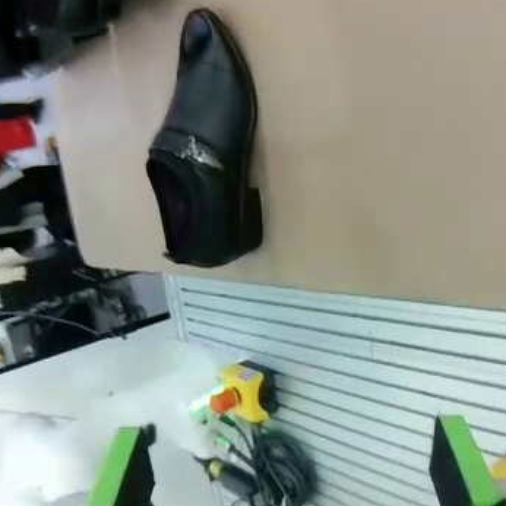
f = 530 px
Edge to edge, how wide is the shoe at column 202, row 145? approx. 10.0 centimetres
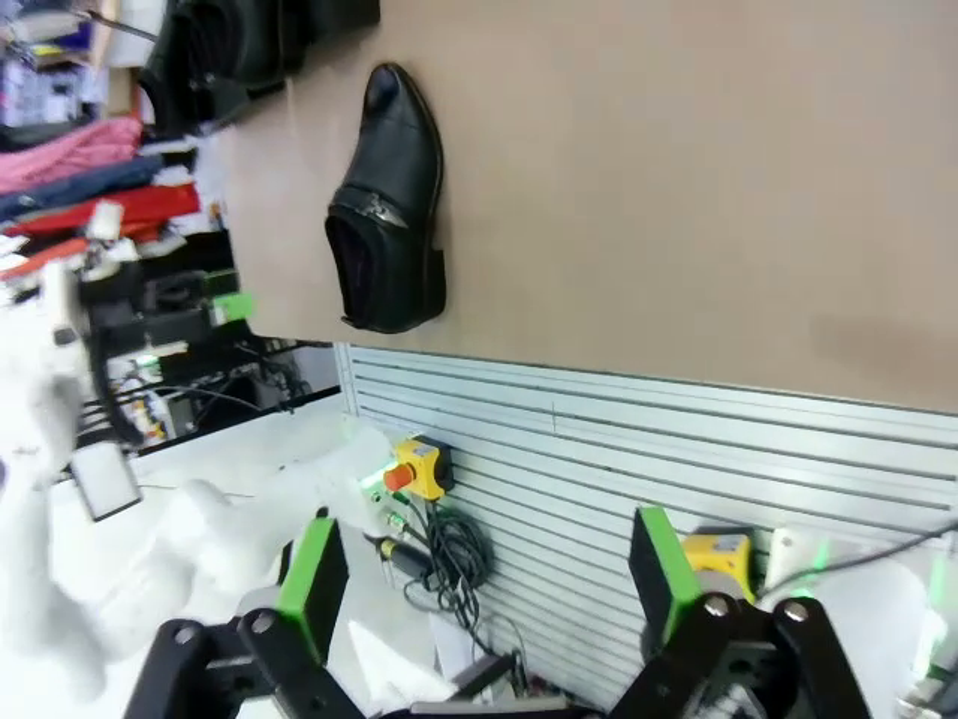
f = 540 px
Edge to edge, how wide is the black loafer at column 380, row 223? approx. 9.9 centimetres
